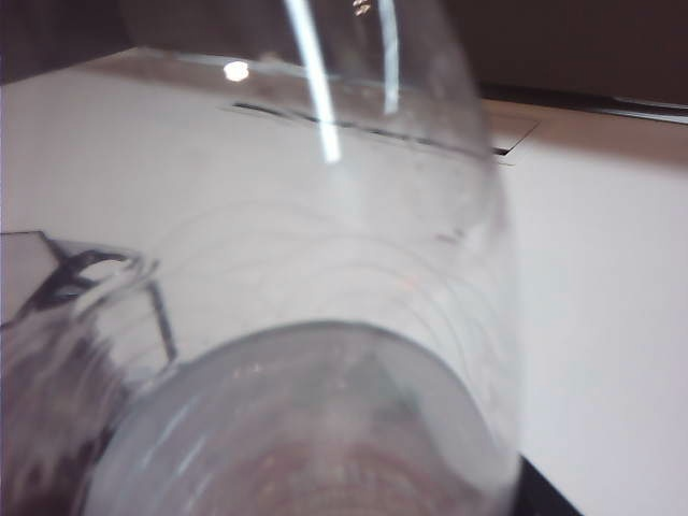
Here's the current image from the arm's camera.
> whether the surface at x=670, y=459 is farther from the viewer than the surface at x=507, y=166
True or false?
False
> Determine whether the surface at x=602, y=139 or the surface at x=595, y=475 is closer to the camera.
the surface at x=595, y=475
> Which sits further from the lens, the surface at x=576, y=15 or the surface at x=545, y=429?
I think the surface at x=576, y=15.
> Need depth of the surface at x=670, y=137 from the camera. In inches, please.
It's about 17.6 inches away.
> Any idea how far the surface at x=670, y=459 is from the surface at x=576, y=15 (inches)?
Around 16.1 inches.
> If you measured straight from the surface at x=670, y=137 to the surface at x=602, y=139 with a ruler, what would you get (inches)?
I get 2.3 inches.
